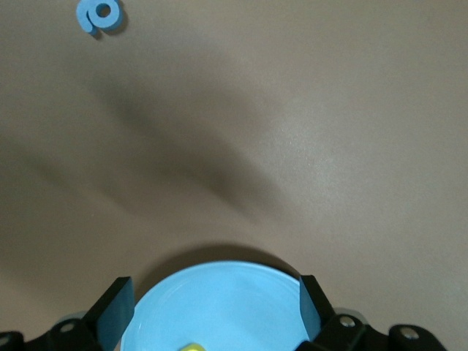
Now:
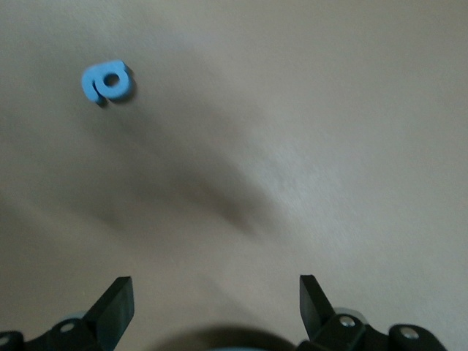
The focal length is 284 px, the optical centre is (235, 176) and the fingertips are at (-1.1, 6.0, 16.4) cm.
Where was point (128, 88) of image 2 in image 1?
[120, 19]
